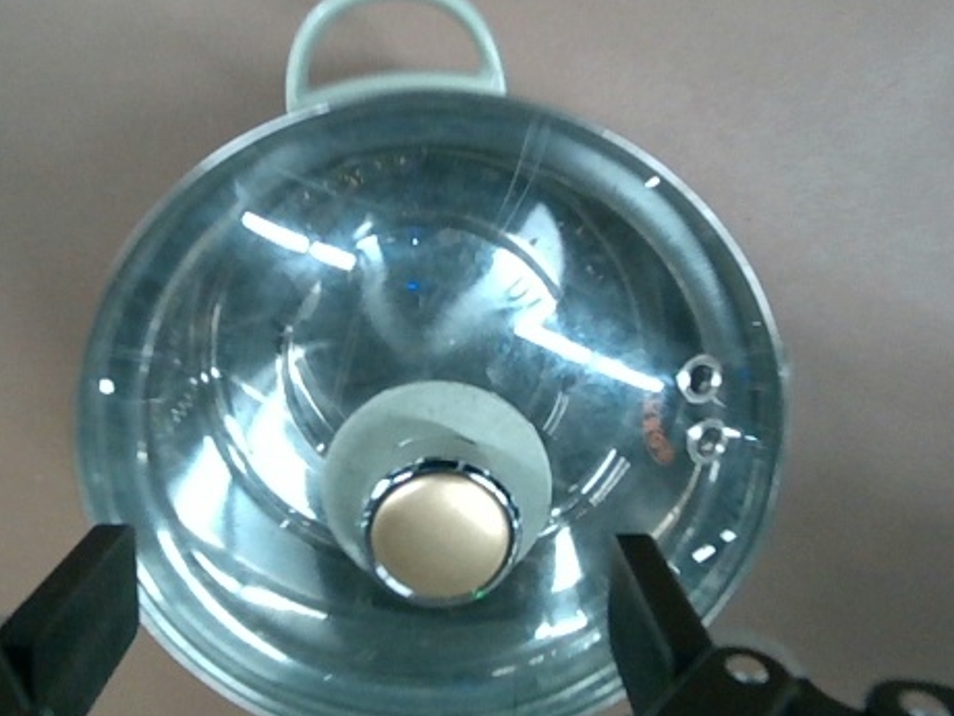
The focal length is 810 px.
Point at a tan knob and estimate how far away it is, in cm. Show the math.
Position in the image: (442, 532)
Edges: (368, 536), (511, 536)
Size in the image = 511 - 368 = 143 px
Physical size ~ 3.9 cm
Depth = focal length * physical size / size in the image = 810 * 3.9 / 143 = 22.1 cm
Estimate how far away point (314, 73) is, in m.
0.377
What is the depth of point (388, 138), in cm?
25.8
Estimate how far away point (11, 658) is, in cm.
11.1
